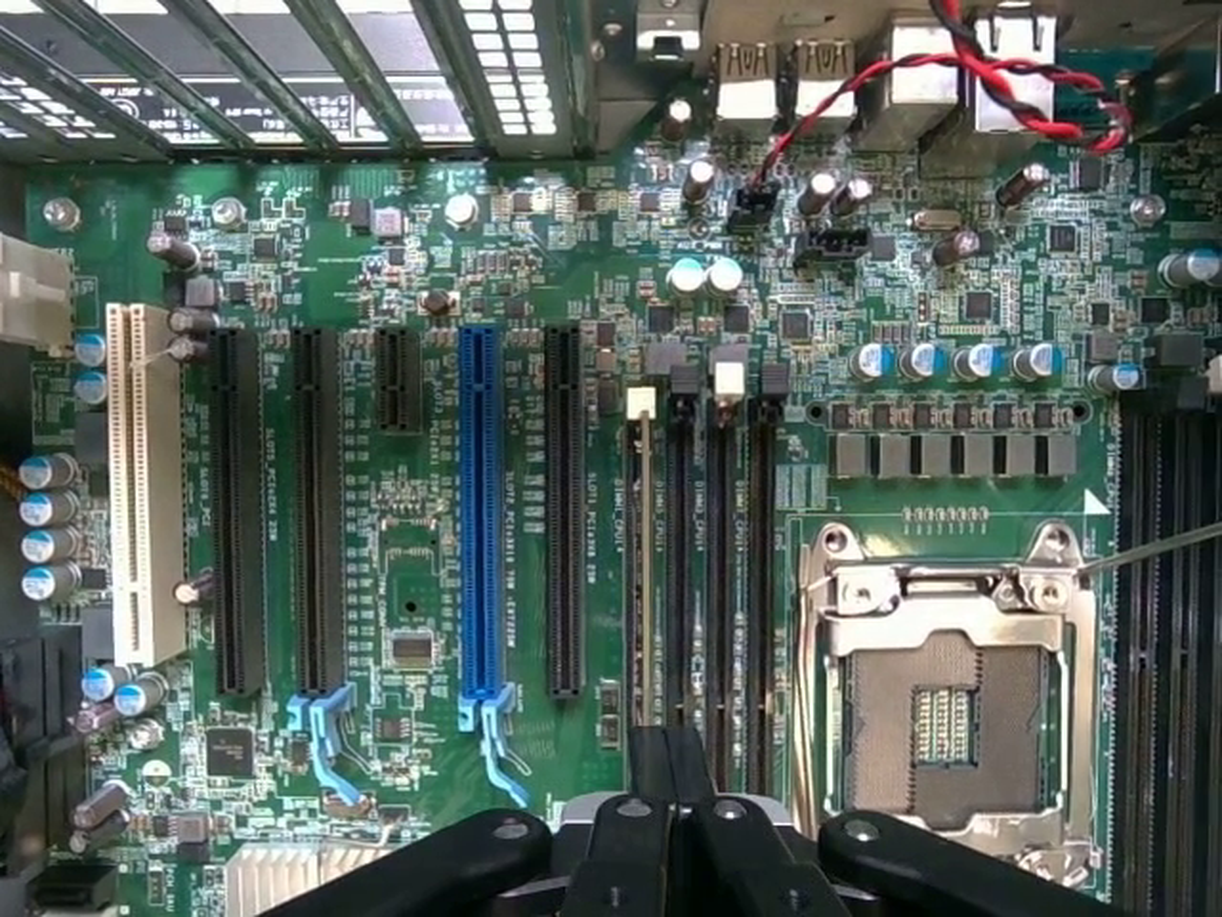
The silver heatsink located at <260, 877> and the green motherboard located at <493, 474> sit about 11.7 cm from each other.
